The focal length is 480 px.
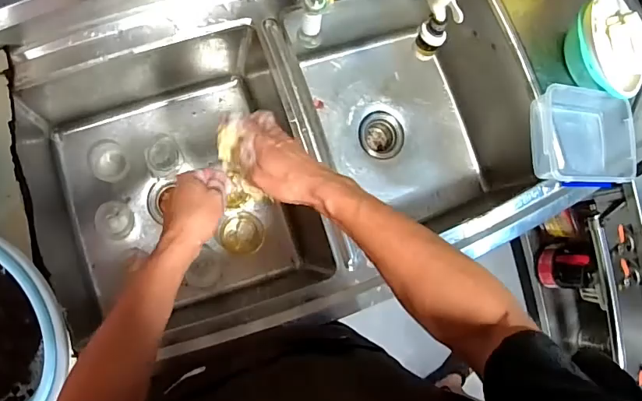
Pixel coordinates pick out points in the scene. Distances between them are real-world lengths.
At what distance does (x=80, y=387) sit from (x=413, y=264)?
336 mm

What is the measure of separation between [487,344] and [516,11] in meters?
0.782

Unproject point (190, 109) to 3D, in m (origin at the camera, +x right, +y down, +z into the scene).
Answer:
(-0.278, -0.195, 0.991)

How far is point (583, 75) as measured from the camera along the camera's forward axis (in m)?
0.889

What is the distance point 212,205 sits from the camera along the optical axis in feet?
1.724

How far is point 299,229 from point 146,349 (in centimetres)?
57.6

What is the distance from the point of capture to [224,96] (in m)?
1.025

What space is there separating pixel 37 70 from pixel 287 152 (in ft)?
1.543

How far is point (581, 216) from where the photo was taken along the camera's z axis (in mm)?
1305

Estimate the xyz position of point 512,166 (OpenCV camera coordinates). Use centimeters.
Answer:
(46.4, -6.7, 108.9)

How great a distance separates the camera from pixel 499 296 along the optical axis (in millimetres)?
426

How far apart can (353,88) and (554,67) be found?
18.83 inches

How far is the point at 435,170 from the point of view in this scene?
3.758 ft

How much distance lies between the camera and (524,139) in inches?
40.00

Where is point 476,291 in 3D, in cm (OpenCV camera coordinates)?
(14.9, 8.8, 43.4)

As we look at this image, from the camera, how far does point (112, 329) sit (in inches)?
16.85

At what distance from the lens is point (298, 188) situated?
1.709 feet
